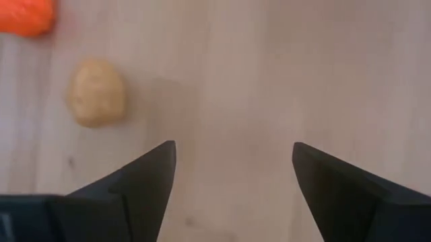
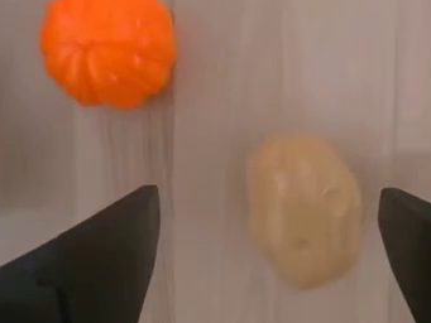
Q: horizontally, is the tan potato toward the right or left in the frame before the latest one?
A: left
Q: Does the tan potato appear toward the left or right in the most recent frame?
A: right
